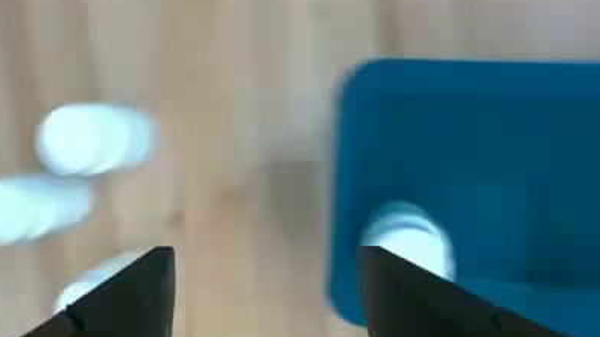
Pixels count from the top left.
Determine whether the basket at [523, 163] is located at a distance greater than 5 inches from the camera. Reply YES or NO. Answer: YES.
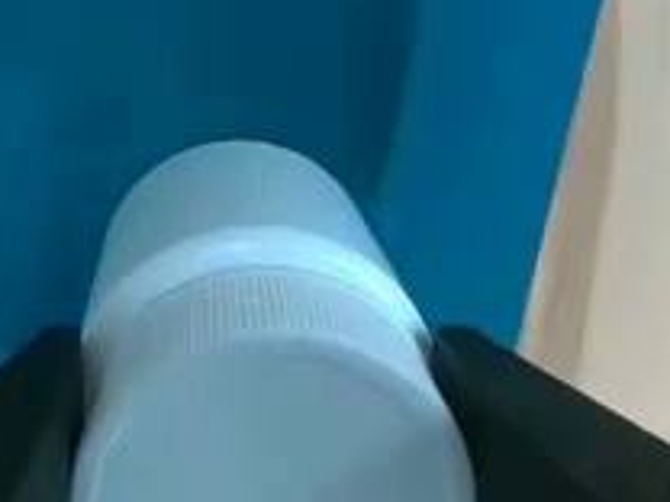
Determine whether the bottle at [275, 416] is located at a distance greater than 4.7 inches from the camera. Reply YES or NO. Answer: NO.
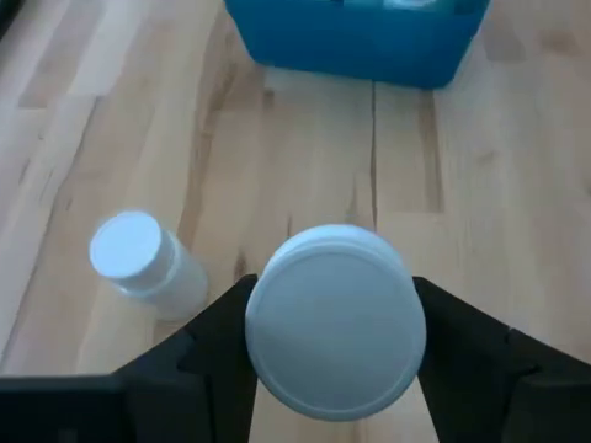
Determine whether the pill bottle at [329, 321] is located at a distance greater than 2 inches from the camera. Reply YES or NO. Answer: YES.
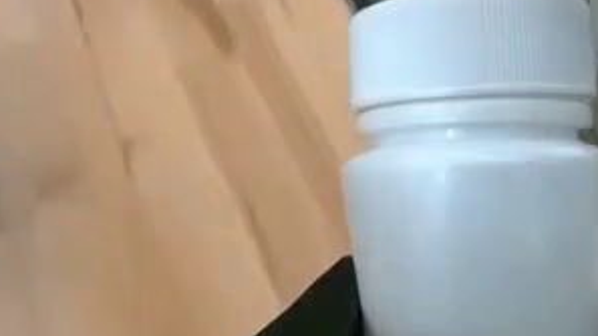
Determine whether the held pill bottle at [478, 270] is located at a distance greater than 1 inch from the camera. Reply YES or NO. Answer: YES.
